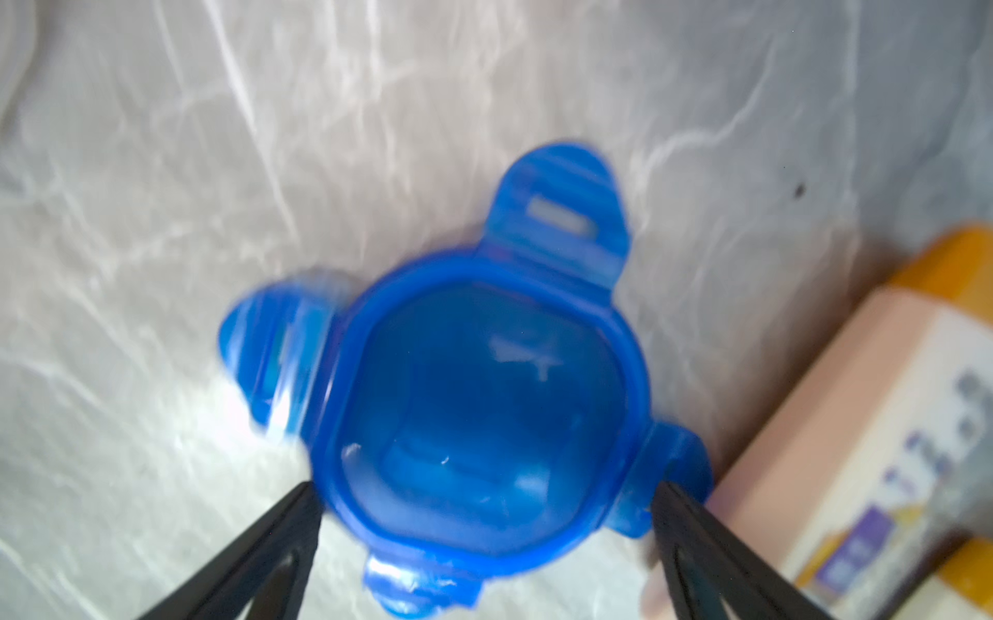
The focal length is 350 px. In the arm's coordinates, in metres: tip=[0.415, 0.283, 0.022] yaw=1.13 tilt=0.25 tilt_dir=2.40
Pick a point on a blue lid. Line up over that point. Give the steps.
Blue lid: at (484, 409)
Spot straight below the gripper: (487, 500)
Gap right in the picture ~ -0.001 m
Gap up in the picture ~ 0.025 m
Picture right, in the arm's axes = (cos(yaw), sin(yaw)) = (cos(1.13), sin(1.13)) = (0.427, 0.904)
Picture up, in the arm's axes = (-sin(yaw), cos(yaw)) = (-0.904, 0.427)
Move = gap right * picture right + gap up * picture up = -0.001 * (0.427, 0.904) + 0.025 * (-0.904, 0.427) = (-0.023, 0.010) m
Goal = tip + move = (0.415, 0.283) + (-0.023, 0.010) = (0.392, 0.293) m
Distance to move = sqrt((-0.023)**2 + 0.010**2) = 0.025 m
Already lined up (within 0.02 m)? 0.025 >= 0.02, so no
